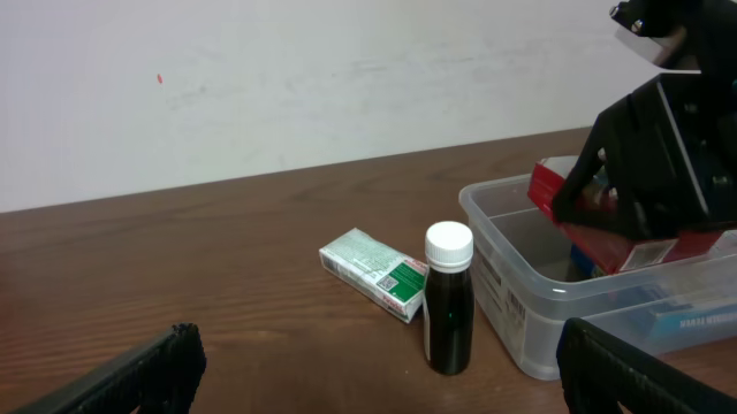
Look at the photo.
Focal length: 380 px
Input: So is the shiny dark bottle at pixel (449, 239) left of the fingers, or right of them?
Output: Should be right.
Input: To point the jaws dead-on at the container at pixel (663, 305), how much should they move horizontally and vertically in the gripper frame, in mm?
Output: You'd move 182 mm right and 84 mm down.
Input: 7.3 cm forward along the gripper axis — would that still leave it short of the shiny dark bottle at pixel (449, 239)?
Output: yes
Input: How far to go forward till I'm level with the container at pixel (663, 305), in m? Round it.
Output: Around 0.11 m to go.
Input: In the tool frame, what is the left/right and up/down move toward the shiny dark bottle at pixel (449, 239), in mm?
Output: You'd move 48 mm right and 46 mm down.
